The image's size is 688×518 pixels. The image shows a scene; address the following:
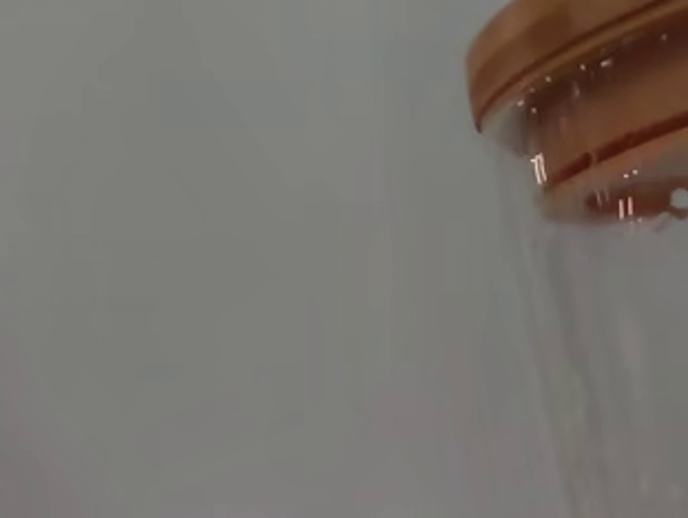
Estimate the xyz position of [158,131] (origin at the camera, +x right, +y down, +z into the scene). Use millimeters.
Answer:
(-61, -41, 438)

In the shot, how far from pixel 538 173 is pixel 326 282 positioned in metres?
0.127

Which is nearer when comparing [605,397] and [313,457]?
[605,397]

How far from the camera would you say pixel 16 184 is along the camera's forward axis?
0.480m

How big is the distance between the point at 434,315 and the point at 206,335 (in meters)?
0.088

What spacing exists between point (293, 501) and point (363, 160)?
10.6cm

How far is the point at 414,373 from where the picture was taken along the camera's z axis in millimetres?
378

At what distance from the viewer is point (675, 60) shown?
238 mm

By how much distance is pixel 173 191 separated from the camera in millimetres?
435

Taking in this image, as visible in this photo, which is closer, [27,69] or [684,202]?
[684,202]

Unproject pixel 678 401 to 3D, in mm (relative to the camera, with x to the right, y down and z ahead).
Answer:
(68, 29, 275)

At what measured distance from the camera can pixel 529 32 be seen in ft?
0.832

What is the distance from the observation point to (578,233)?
0.279m

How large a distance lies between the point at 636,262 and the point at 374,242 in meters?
0.123

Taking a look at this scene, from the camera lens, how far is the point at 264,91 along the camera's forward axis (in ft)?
1.346

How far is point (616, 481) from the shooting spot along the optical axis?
287 millimetres

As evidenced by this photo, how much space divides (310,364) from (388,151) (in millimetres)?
68

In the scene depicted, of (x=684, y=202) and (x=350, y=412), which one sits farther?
(x=350, y=412)

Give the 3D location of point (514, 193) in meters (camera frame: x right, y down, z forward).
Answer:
(0.037, -0.014, 0.295)

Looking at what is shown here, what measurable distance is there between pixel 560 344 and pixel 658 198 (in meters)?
0.046

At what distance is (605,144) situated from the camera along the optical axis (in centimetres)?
25.8
